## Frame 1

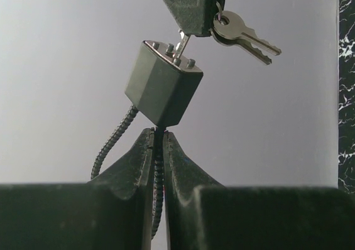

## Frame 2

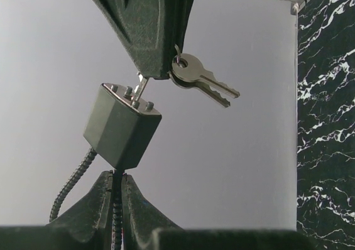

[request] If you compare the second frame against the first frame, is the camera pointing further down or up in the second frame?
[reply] up
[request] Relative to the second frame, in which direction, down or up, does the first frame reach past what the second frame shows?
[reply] down
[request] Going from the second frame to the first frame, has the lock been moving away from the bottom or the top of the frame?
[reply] the bottom
